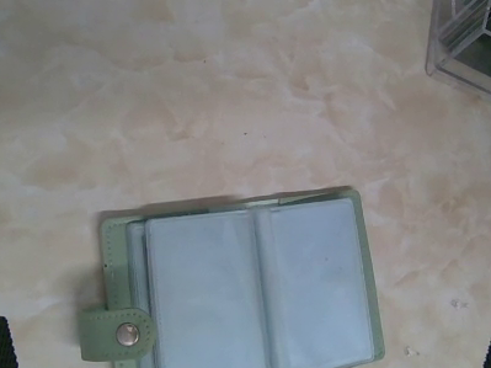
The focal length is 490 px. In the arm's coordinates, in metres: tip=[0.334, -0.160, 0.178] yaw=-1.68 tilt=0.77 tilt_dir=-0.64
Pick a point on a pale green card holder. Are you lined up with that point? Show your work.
Pale green card holder: at (119, 332)
Going straight down, the gripper lands at: (106, 297)
Offset right in the picture ≈ 0.004 m
Offset up in the picture ≈ -0.015 m
Picture right, in the arm's axes = (cos(yaw), sin(yaw)) = (cos(-1.68), sin(-1.68)) = (-0.109, -0.994)
Picture up, in the arm's axes = (-sin(yaw), cos(yaw)) = (0.994, -0.109)
Move = offset right × picture right + offset up × picture up = 0.004 × (-0.109, -0.994) + (-0.015) × (0.994, -0.109) = (-0.015, -0.002) m
Target = tip + move = (0.334, -0.160) + (-0.015, -0.002) = (0.319, -0.162) m
Distance to move = √((-0.015)² + (-0.002)²) = 0.015 m
Lined up (within 0.02 m)? 0.015 < 0.02, so yes
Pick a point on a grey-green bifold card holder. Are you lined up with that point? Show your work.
Grey-green bifold card holder: at (245, 299)
Going straight down, the gripper lands at: (106, 297)
Offset right in the picture ≈ 0.074 m
Offset up in the picture ≈ -0.003 m
Picture right, in the arm's axes = (cos(yaw), sin(yaw)) = (cos(-1.68), sin(-1.68)) = (-0.109, -0.994)
Picture up, in the arm's axes = (-sin(yaw), cos(yaw)) = (0.994, -0.109)
Move = offset right × picture right + offset up × picture up = 0.074 × (-0.109, -0.994) + (-0.003) × (0.994, -0.109) = (-0.011, -0.073) m
Target = tip + move = (0.334, -0.160) + (-0.011, -0.073) = (0.323, -0.233) m
Distance to move = √((-0.011)² + (-0.073)²) = 0.074 m
Lined up (within 0.02 m)? 0.074 ≥ 0.02, so no
